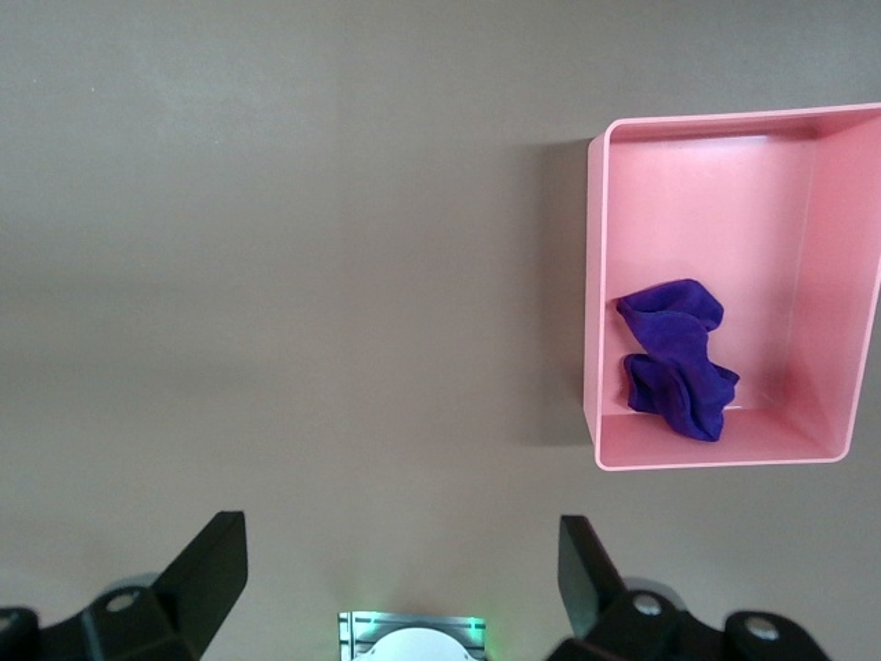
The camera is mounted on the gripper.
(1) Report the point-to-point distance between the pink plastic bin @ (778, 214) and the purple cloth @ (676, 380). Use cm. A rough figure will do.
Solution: Approximately 20 centimetres.
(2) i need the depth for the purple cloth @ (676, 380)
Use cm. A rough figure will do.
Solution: Depth: 54 centimetres.
